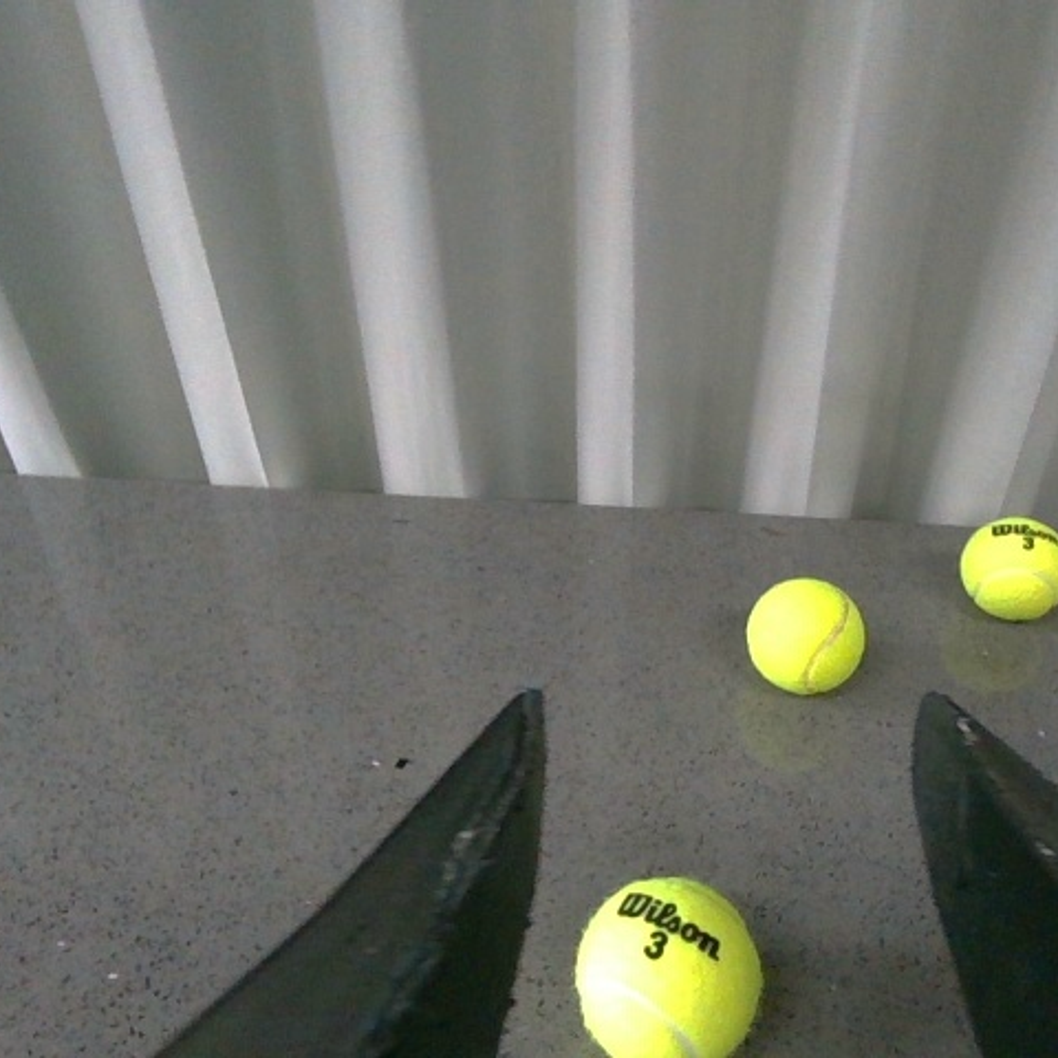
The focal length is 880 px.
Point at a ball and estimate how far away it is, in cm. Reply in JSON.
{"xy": [666, 959], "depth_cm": 30.4}
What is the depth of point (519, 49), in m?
0.534
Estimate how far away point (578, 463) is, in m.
0.690
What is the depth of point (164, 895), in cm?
38.3
